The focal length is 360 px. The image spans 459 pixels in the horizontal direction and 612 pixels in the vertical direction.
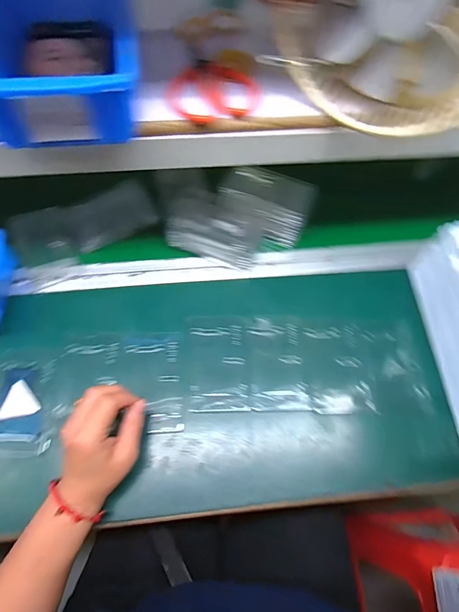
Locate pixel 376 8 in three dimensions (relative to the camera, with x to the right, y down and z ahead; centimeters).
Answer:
(11.2, -22.8, 28.4)

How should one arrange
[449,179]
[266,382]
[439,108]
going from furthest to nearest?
[449,179], [266,382], [439,108]

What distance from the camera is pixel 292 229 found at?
0.534 meters

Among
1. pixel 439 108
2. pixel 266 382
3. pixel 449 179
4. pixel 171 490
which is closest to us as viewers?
pixel 439 108

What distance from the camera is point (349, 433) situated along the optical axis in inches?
17.69

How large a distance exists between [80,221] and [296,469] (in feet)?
1.534

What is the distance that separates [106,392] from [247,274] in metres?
0.268

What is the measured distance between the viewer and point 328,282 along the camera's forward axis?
556 mm

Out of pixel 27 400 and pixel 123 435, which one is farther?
pixel 27 400

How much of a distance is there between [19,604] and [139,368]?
0.820 feet

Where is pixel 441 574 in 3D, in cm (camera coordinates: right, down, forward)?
(33.9, 43.3, 59.5)

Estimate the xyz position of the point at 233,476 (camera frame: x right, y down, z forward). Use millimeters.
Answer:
(4, 199, 422)

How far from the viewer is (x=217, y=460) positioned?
428mm

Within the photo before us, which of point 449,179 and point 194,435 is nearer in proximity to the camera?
point 194,435

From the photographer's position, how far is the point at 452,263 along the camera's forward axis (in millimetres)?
467

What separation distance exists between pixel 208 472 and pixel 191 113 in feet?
1.272

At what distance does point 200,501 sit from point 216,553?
0.196 metres

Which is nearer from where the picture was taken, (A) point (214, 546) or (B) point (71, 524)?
(B) point (71, 524)

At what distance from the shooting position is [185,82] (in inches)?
14.55

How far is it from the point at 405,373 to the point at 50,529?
449 mm

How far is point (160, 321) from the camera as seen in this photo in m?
0.496

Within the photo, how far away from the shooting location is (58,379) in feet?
1.461

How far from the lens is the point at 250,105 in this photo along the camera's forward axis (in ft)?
1.178
